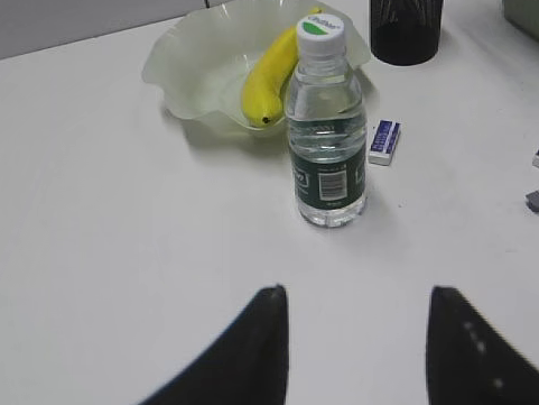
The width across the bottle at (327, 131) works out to 53 mm.
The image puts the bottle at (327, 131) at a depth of 367 mm.
